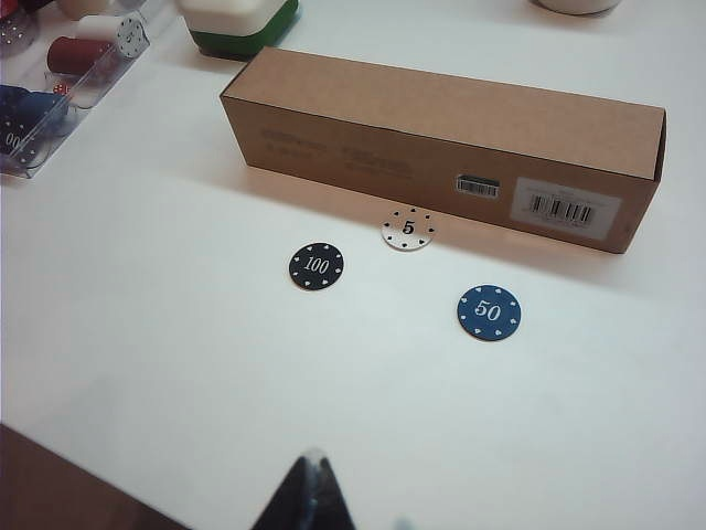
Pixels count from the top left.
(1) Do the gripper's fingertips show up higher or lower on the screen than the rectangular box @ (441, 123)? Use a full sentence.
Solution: In the 2D image, the gripper's fingertips appear lower than the rectangular box @ (441, 123).
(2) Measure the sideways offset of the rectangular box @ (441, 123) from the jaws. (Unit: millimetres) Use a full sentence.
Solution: The lateral offset of the rectangular box @ (441, 123) from the gripper fingertips is 56mm to the right.
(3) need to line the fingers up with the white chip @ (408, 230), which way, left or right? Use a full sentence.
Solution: With respect to the fingers, the white chip @ (408, 230) is located on the right.
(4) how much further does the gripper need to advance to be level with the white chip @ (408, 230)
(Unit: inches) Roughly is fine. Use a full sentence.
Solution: The forward offset of the white chip @ (408, 230) from the gripper's fingertips along the tool axis is 10in.
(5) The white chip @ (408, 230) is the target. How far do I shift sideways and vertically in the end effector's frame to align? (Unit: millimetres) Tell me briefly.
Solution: Move the gripper 39mm to the right and 84mm down.
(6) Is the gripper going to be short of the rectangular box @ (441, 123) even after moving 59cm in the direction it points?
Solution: No.
